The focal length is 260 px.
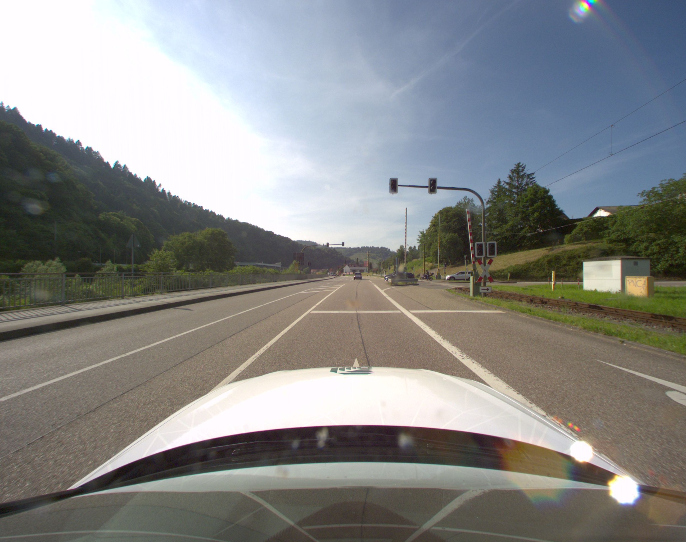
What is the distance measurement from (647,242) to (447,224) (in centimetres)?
3622

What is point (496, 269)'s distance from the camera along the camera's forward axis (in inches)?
1787

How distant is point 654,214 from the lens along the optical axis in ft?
125

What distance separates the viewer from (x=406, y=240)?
2958 centimetres

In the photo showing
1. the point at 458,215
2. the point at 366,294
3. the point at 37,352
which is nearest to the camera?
the point at 37,352

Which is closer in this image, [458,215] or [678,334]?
[678,334]

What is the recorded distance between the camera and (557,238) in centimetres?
5540

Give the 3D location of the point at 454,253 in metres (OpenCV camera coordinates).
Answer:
(26.17, -3.79, 63.13)

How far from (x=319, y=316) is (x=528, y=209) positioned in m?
64.2

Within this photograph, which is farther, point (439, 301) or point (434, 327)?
point (439, 301)

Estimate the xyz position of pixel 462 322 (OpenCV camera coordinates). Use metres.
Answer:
(3.28, 1.51, 7.35)

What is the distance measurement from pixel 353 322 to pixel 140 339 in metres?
5.23

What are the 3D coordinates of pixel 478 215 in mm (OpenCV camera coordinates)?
(34082, -14056, 67132)

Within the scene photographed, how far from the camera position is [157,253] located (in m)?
63.1

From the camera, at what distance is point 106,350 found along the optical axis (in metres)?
5.06

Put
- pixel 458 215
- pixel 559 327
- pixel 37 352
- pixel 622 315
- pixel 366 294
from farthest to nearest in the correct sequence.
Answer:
1. pixel 458 215
2. pixel 366 294
3. pixel 622 315
4. pixel 559 327
5. pixel 37 352

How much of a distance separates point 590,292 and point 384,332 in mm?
17777

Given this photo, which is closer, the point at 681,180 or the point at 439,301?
the point at 439,301

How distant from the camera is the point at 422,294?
17.0 meters

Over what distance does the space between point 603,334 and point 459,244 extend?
203 ft

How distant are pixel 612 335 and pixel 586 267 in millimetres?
17691

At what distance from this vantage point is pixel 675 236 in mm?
35438

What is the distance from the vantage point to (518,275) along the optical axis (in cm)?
4267
